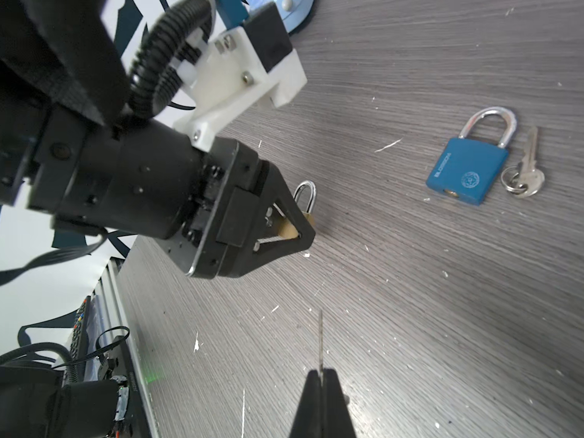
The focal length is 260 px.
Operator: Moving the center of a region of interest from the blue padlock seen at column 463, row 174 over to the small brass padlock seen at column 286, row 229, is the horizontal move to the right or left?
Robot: left
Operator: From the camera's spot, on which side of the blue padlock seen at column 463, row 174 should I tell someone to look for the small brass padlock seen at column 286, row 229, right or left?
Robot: left
